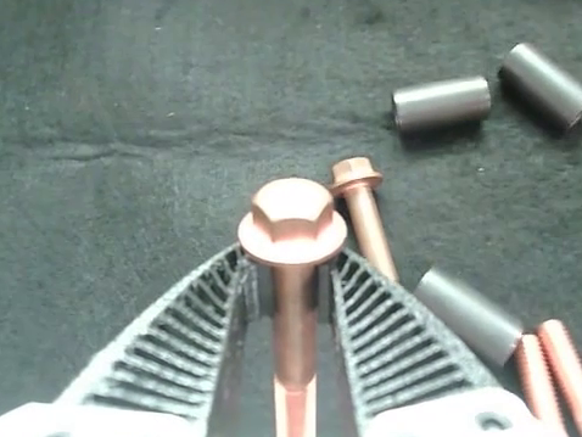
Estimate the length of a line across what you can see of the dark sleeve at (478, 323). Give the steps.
Real size ≈ 3.5 cm
Opposite edges: (420, 281), (514, 349)
Size in the image = √((514 − 420)² + (349 − 281)²) = 116 px
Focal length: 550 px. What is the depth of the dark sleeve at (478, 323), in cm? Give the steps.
Depth = focal length × real size ÷ size in the image = 550 × 3.5 ÷ 116 = 16.6 cm
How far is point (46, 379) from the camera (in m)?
0.19
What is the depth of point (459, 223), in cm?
20.5
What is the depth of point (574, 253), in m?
0.20
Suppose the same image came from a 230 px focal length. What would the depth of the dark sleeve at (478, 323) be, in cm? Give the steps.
Depth = focal length × real size ÷ size in the image = 230 × 3.5 ÷ 116 = 6.9 cm
